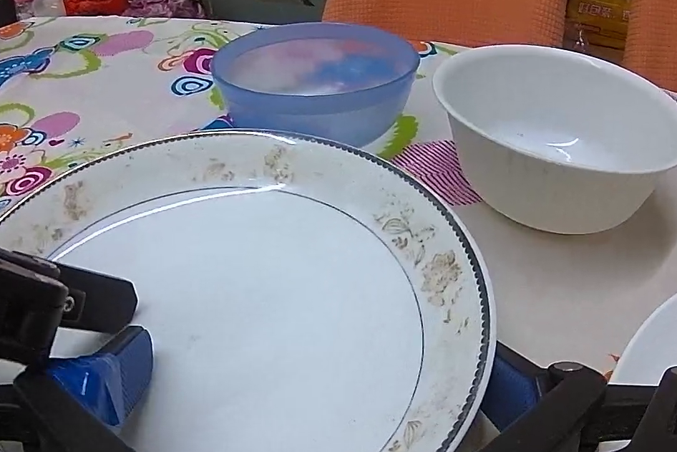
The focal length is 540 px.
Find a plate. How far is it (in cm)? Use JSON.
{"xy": [315, 302], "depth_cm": 15.9}
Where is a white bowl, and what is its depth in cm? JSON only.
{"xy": [566, 140], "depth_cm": 24.2}
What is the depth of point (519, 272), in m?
0.189
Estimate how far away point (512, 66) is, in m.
0.242
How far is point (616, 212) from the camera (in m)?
0.180
